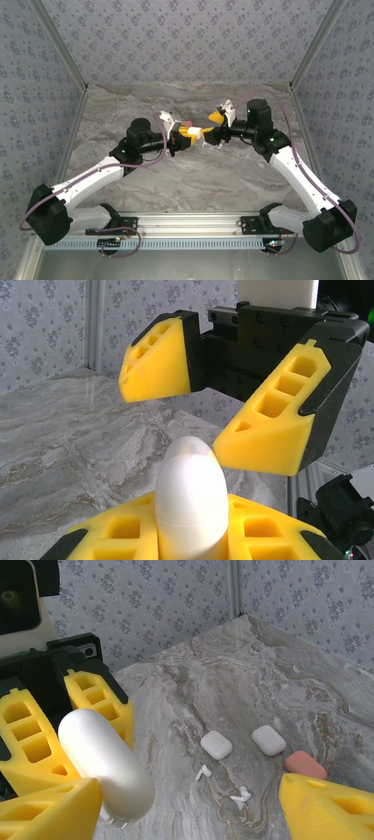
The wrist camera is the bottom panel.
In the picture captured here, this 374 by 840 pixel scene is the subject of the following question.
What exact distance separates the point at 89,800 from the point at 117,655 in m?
0.726

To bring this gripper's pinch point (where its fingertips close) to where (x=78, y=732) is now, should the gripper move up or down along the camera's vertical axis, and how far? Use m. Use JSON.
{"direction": "up", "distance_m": 0.022}

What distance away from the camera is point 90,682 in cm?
13.5

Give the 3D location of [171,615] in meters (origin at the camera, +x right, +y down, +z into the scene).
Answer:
(-0.056, -0.283, 0.765)

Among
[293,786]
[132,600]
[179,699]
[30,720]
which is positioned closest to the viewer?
[293,786]

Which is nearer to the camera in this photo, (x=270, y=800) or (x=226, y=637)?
(x=270, y=800)

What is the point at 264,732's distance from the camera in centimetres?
42.9

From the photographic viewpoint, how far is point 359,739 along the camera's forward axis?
399 mm

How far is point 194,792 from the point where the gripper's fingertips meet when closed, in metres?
0.325

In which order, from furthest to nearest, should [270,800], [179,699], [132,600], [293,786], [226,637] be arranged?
[226,637], [132,600], [179,699], [270,800], [293,786]

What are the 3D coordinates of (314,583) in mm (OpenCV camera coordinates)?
(308, -283, 549)

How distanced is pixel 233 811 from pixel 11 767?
0.333m

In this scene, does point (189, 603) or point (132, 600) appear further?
point (189, 603)

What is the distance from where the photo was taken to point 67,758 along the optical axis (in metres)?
0.108

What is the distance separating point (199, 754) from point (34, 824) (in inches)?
15.71

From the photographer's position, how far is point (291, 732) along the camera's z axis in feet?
1.433

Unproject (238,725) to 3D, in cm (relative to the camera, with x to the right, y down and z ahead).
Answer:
(10.5, 5.4, 47.5)

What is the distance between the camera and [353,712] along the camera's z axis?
0.439m

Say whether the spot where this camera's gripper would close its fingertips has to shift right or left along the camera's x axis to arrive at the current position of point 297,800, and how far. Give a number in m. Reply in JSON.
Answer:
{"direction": "right", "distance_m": 0.038}

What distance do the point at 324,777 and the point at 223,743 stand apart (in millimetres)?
169

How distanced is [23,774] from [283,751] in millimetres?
404

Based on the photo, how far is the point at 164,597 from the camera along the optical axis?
72.0cm

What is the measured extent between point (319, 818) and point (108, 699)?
0.358ft

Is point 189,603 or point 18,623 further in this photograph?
point 189,603

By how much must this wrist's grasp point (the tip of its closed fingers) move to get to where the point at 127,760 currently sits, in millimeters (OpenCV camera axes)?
(-26, -10, 1)

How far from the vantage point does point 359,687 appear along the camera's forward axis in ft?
1.578

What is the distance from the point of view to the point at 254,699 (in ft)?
1.692
